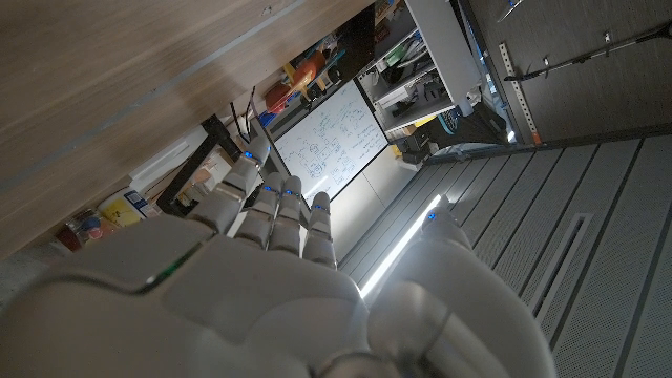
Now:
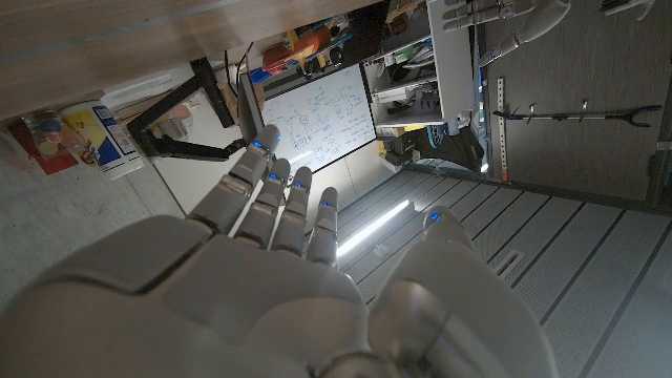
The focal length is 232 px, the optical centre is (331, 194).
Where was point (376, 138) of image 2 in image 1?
[388, 143]
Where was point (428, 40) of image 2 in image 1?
[416, 33]
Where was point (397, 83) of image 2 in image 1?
[395, 84]
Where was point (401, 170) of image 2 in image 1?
[423, 167]
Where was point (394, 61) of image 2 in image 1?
[387, 65]
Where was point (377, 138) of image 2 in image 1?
[389, 143]
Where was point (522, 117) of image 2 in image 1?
[537, 73]
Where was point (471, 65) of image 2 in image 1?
[466, 41]
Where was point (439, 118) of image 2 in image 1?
[448, 103]
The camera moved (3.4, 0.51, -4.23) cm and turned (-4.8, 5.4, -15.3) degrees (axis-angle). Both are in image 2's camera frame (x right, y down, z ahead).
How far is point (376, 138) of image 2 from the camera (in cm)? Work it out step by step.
In image 1: (388, 143)
Lens distortion: small
Without the rotation = (388, 143) rotated by (4.8, -5.4, 15.3) degrees = (380, 138)
Parallax in x = 380 − 376 = 4 px, too small to triangulate
Estimated depth ≈ 267.1 cm
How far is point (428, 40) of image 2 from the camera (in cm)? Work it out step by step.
In image 1: (416, 33)
Lens distortion: small, but non-square pixels can throw off triangulation
Estimated depth ≈ 196.5 cm
